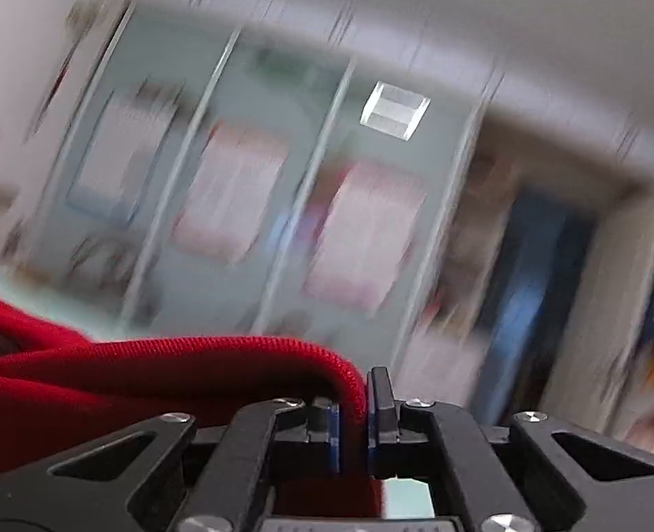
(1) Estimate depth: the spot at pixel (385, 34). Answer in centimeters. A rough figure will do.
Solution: Estimated at 253 cm.
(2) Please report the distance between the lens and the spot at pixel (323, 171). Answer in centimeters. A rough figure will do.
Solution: Around 254 cm.
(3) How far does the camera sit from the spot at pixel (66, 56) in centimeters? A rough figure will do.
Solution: 224 cm.
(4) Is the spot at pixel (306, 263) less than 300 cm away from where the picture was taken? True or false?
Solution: true
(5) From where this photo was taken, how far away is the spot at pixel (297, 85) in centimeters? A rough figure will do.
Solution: The spot at pixel (297, 85) sits about 257 cm away.
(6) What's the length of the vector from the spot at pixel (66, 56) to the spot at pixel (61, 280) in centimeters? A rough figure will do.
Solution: It comes to 119 cm.
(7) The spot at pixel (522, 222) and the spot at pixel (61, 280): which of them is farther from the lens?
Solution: The spot at pixel (522, 222).
